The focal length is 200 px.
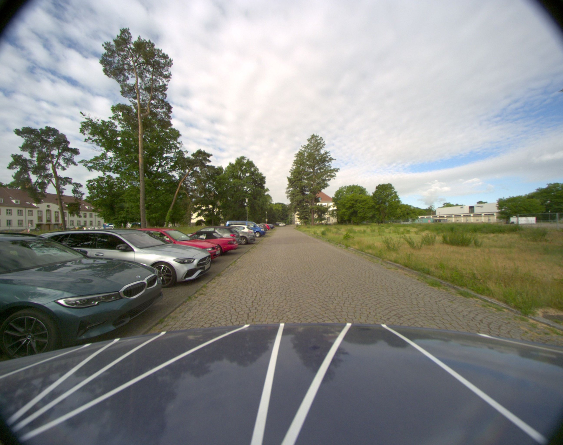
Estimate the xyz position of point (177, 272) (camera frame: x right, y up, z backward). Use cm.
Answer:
(-257, -116, -484)

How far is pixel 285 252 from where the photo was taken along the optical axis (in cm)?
1117

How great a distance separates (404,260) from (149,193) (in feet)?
159

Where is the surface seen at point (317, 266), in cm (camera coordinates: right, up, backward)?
(133, -159, -743)

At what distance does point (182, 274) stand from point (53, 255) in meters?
2.22

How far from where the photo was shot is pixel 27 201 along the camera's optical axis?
7589 centimetres

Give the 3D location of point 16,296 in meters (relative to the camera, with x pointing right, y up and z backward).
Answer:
(-3.20, -0.86, -2.38)

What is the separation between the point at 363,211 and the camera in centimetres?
6288

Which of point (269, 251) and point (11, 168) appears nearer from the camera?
point (269, 251)

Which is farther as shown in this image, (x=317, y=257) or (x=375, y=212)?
(x=375, y=212)

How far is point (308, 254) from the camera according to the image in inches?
403

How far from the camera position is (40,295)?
98.3 inches

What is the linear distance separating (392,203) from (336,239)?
39.5 meters

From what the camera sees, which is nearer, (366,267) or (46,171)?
(366,267)

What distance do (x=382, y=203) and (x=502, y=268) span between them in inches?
1939

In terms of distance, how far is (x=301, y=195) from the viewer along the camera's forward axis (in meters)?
65.0

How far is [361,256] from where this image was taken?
9899 millimetres

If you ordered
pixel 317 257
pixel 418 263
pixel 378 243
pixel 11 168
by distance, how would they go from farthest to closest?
pixel 11 168 > pixel 378 243 > pixel 317 257 > pixel 418 263

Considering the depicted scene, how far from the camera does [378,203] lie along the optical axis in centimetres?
5581

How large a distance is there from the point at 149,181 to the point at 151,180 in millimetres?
2884

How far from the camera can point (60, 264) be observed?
139 inches

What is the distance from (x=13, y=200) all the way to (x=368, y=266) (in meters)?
120

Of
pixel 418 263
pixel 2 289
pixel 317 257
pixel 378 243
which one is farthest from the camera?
pixel 378 243
